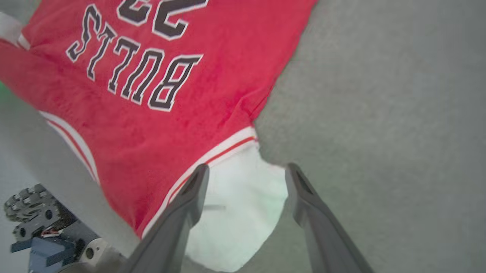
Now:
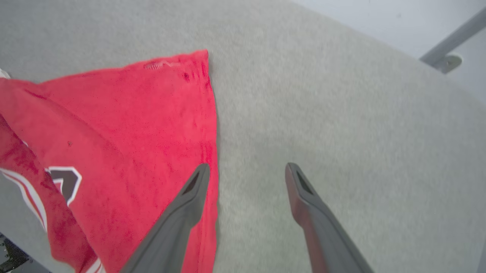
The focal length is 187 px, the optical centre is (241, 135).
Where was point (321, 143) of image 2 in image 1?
[399, 68]
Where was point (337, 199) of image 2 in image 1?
[421, 140]
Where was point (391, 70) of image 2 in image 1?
out of view
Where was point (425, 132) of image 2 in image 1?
out of view
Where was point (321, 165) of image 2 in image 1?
[400, 97]
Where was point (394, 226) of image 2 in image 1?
out of view
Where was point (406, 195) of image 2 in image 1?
out of view
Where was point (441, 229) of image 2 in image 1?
out of view
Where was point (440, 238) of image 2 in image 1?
out of view
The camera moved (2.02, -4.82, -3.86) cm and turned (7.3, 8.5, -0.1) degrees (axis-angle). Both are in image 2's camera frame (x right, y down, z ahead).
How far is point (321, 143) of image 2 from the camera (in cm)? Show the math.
Match in image 1: (399, 68)
Lens distortion: too large to triangulate
Estimated depth ≈ 23.0 cm
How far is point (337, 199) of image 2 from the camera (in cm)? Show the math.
Match in image 1: (421, 140)
Lens distortion: too large to triangulate
Estimated depth ≈ 21.4 cm
